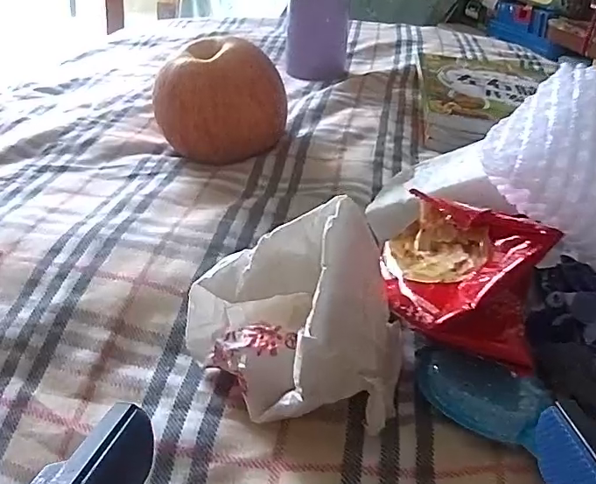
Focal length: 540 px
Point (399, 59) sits 22 inches from the camera.
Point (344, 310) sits 7 inches from the camera.
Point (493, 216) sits 8 inches from the camera.
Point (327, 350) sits 7 inches from the camera.
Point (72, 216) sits 11 inches from the camera.
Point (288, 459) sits 7 inches from the camera.
